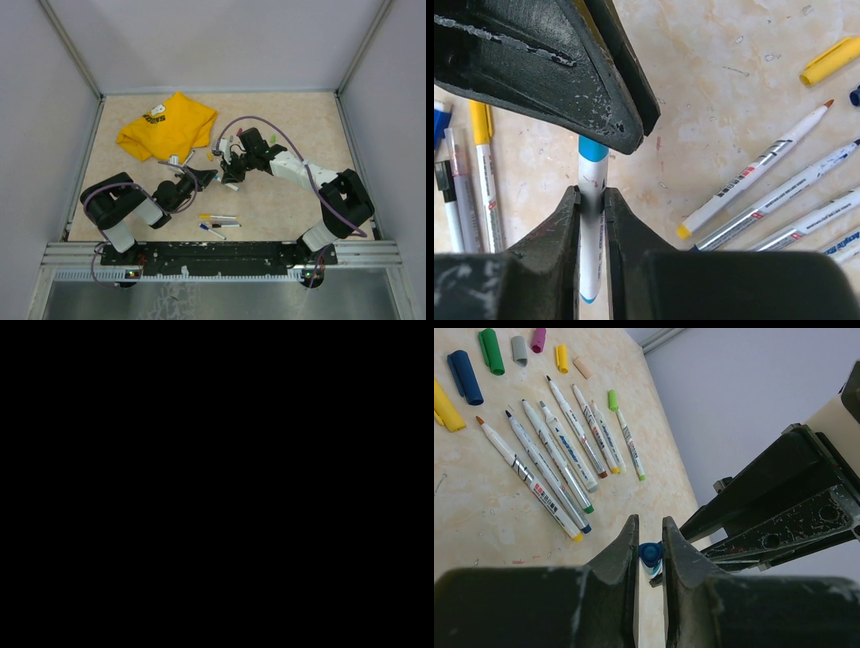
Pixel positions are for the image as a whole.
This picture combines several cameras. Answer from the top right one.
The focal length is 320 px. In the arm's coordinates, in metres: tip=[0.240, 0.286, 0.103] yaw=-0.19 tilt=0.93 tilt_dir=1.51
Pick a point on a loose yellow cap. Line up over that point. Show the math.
Loose yellow cap: pixel (834, 60)
Spot straight below the gripper: (597, 194)
Offset right in the picture ~ 0.140 m
Offset up in the picture ~ 0.082 m
Picture right, in the arm's axes = (cos(yaw), sin(yaw)) = (cos(-0.19), sin(-0.19)) = (0.982, -0.189)
Picture up, in the arm's axes = (-sin(yaw), cos(yaw)) = (0.189, 0.982)
Move = offset right * picture right + offset up * picture up = 0.140 * (0.982, -0.189) + 0.082 * (0.189, 0.982) = (0.153, 0.054) m
New position = tip + move = (0.240, 0.286) + (0.153, 0.054) = (0.393, 0.340) m
Distance to move = sqrt(0.153**2 + 0.054**2) = 0.162 m
Already lined up (within 0.02 m)? 0.162 >= 0.02, so no
